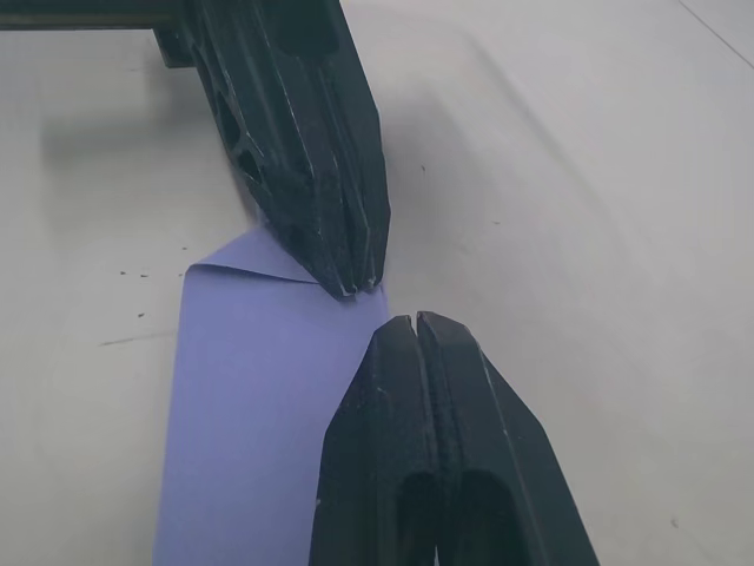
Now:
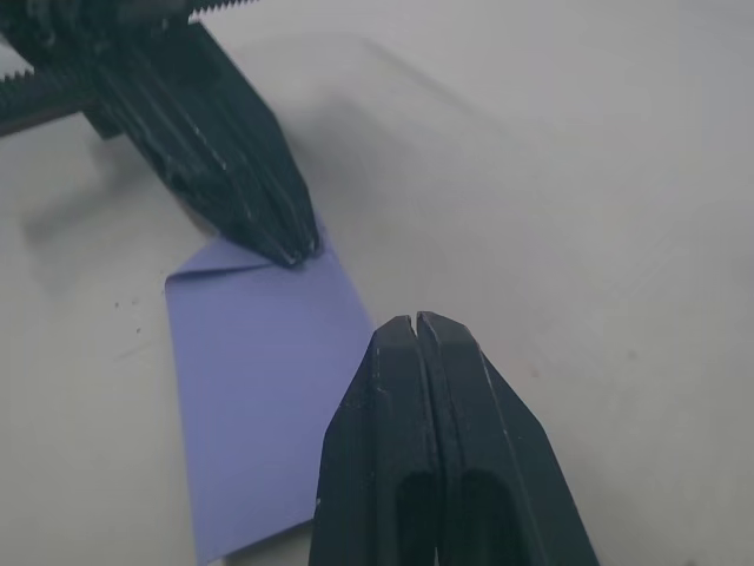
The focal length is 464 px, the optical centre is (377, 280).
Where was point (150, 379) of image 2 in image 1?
[140, 381]
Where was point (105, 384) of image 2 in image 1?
[87, 372]
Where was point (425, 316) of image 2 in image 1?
on the gripper
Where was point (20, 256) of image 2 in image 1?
[31, 174]
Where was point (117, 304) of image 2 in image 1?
[126, 273]
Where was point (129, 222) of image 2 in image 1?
[166, 173]
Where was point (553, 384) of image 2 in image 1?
hidden
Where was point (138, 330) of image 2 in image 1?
[142, 314]
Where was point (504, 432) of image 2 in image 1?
on the gripper
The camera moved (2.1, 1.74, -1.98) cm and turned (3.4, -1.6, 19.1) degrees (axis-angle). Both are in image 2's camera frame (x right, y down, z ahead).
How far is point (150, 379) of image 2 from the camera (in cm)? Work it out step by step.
Same point in image 1: (140, 381)
Lens distortion: small
Corrected for the turn = (140, 381) rotated by (-3.4, 1.6, -19.1) degrees = (202, 479)
Shift in y = 479 - 379 = 100 px
Pixels from centre = 479 - 280 = 199 px
Depth = (focal length * move down - pixels from centre * move ahead) / shift = (464 * 1.74 - 199 * (-1.98)) / 100 = (807.36 - (-394.02)) / 100 = 1201.38 / 100 = 12.0 cm
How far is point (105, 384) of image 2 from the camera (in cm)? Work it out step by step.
Same point in image 1: (87, 372)
Lens distortion: small
Corrected for the turn = (87, 372) rotated by (-3.4, 1.6, -19.1) degrees = (150, 487)
Shift in y = 487 - 384 = 103 px
Pixels from centre = 487 - 280 = 207 px
Depth = (focal length * move down - pixels from centre * move ahead) / shift = (464 * 1.74 - 207 * (-1.98)) / 103 = (807.36 - (-409.86)) / 103 = 1217.22 / 103 = 11.8 cm
